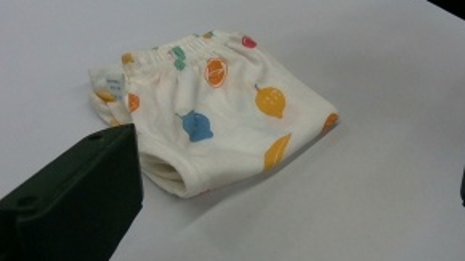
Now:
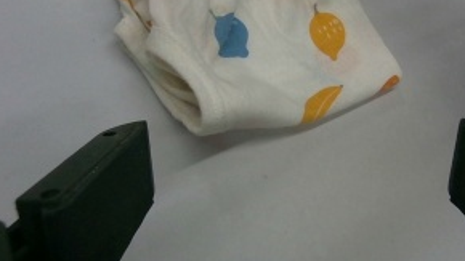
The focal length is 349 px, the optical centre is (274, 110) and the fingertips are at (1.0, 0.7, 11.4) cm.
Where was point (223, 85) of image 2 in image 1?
[195, 158]
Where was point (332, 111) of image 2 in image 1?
[288, 154]
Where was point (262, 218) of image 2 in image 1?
[254, 247]
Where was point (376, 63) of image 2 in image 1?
[314, 109]
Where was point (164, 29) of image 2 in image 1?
[146, 135]
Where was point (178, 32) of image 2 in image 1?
[156, 134]
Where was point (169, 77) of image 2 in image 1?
[158, 166]
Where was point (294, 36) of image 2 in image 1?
[245, 111]
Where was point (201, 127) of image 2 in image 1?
[186, 191]
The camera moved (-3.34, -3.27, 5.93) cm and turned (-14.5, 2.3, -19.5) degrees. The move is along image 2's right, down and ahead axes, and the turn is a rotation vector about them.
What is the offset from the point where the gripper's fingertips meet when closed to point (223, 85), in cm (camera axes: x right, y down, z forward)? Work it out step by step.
In image 1: (195, 158)
Lens distortion: small
Corrected for the turn = (195, 158) rotated by (14.5, -2.3, 19.5) degrees = (183, 39)
Disparity in y = 39 − 85 = -46 px
Pixels from centre = 39 − 110 = -71 px
Depth = (focal length × move down − pixels from centre × move ahead) / disparity = (349 × (-3.27) − (-71) × 5.93) / (-46) = (-1141.23 − (-421.03)) / (-46) = -720.2 / (-46) = 15.7 cm
Right of the camera = (x − centre x) × depth / focal length = (223 − 274) × 15.7 / 349 = -2.3 cm
Down from the camera = (y − centre y) × depth / focal length = (85 − 110) × 15.7 / 349 = -1.1 cm
From the fingertips = (right, down, depth) − fingertips = (-2.3, -1.1, 15.7) − (1.0, 0.7, 11.4) = (-3.3, -1.8, 4.3) cm
Between the fingers? no
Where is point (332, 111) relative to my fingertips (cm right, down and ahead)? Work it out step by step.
In image 1: (288, 154)
Lens distortion: small
Corrected for the turn = (288, 154) rotated by (14.5, -2.3, 19.5) degrees = (274, 67)
Disparity in x = 274 − 332 = -58 px
Pixels from centre = 274 − 274 = 0 px
Depth = (focal length × move right − pixels from centre × move ahead) / disparity = (349 × (-3.34) − 0 × 5.93) / (-58) = (-1165.66 − 0) / (-58) = -1165.66 / (-58) = 20.1 cm
Right of the camera = (x − centre x) × depth / focal length = (332 − 274) × 20.1 / 349 = 3.3 cm
Down from the camera = (y − centre y) × depth / focal length = (111 − 110) × 20.1 / 349 = 0.1 cm
From the fingertips = (right, down, depth) − fingertips = (3.3, 0.1, 20.1) − (1.0, 0.7, 11.4) = (2.3, -0.6, 8.7) cm
Between the fingers? no
